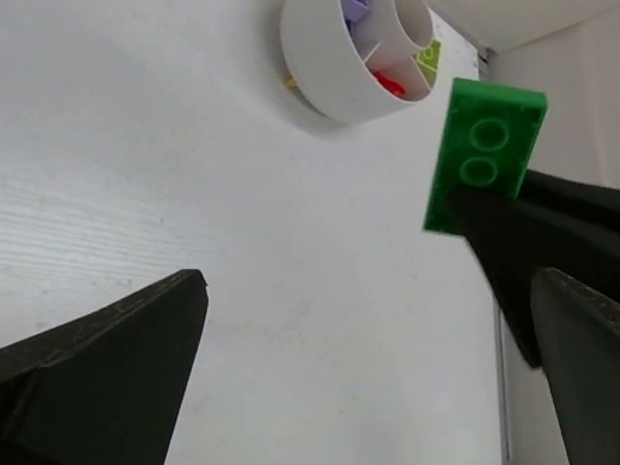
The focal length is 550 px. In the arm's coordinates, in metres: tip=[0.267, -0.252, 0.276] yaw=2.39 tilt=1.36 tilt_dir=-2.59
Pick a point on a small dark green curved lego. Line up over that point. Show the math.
Small dark green curved lego: pixel (496, 121)
Where the gripper would land: (15, 349)
Error right in the picture ≈ 0.051 m
Error up in the picture ≈ 0.064 m
Picture right, in the arm's axes = (cos(yaw), sin(yaw)) = (cos(2.39), sin(2.39)) = (-0.731, 0.683)
Picture up, in the arm's axes = (-sin(yaw), cos(yaw)) = (-0.683, -0.731)
Move = error right × picture right + error up × picture up = 0.051 × (-0.731, 0.683) + 0.064 × (-0.683, -0.731) = (-0.081, -0.012) m
New position = tip + move = (0.267, -0.252) + (-0.081, -0.012) = (0.186, -0.264) m
Length of the move = √((-0.081)² + (-0.012)²) = 0.082 m
Lined up before moving (within 0.02 m)? 0.082 ≥ 0.02, so no
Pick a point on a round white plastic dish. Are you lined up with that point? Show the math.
Round white plastic dish: pixel (328, 66)
Where the gripper would land: (15, 349)
Error right in the picture ≈ 0.171 m
Error up in the picture ≈ 0.249 m
Picture right, in the arm's axes = (cos(yaw), sin(yaw)) = (cos(2.39), sin(2.39)) = (-0.731, 0.683)
Picture up, in the arm's axes = (-sin(yaw), cos(yaw)) = (-0.683, -0.731)
Move = error right × picture right + error up × picture up = 0.171 × (-0.731, 0.683) + 0.249 × (-0.683, -0.731) = (-0.295, -0.065) m
New position = tip + move = (0.267, -0.252) + (-0.295, -0.065) = (-0.028, -0.317) m
Length of the move = √((-0.295)² + (-0.065)²) = 0.302 m
Lined up (within 0.02 m)? 0.302 ≥ 0.02, so no
